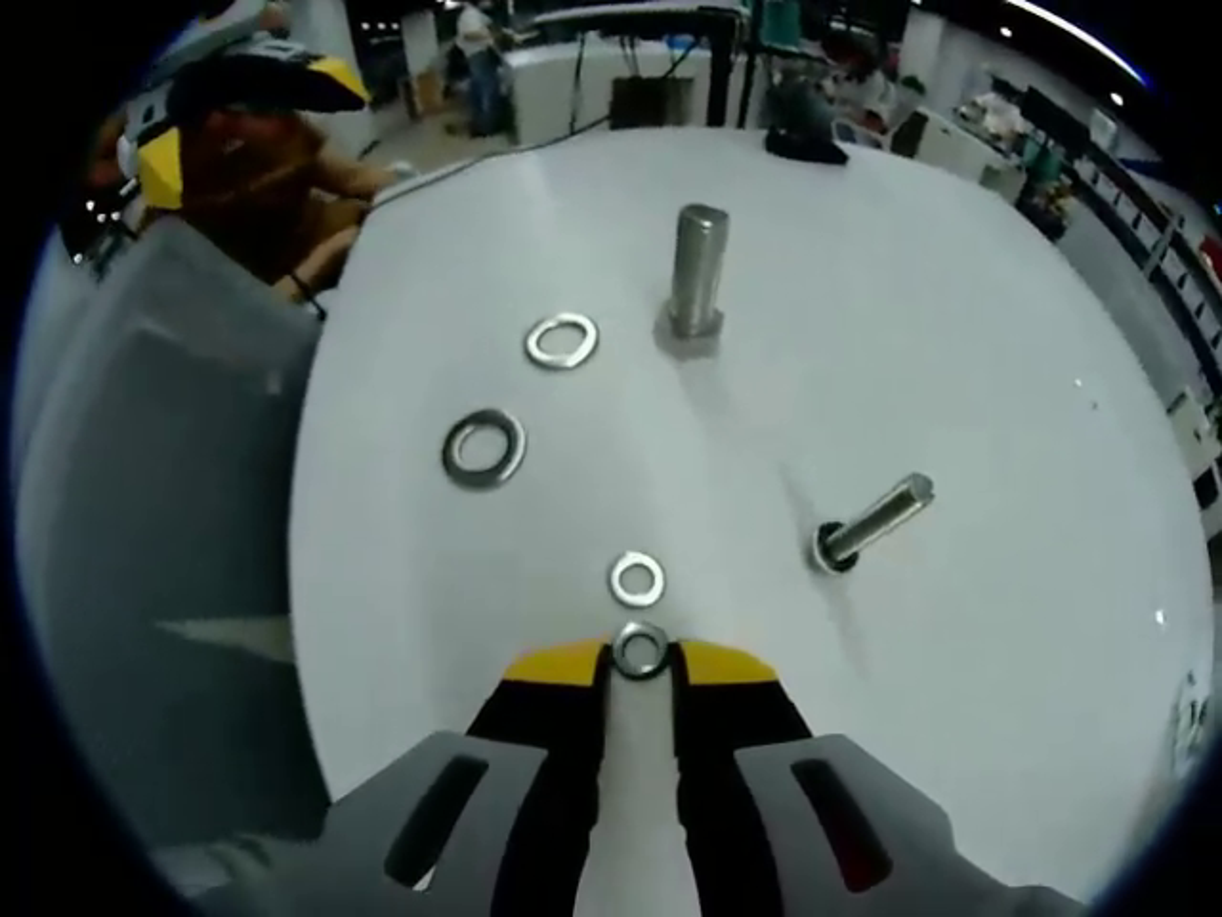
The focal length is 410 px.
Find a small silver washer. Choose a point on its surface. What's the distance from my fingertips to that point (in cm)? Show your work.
Where the fingertips would meet: at (636, 652), depth: about 12.5 cm
Small silver washer: at (634, 600), depth: about 12.9 cm
Ahead = object depth - fingertip depth = 12.9 - 12.5 = 0.4 cm
Right of the fingertips: about -0.1 cm
Down from the fingertips: about -1.7 cm
Total distance = sqrt(ahead^2 + right^2 + down^2) = sqrt(0.4^2 + (-0.1)^2 + (-1.7)^2) = 1.7 cm
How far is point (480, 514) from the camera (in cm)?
14.6
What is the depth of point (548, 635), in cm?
12.6
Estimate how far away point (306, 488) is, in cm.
15.2
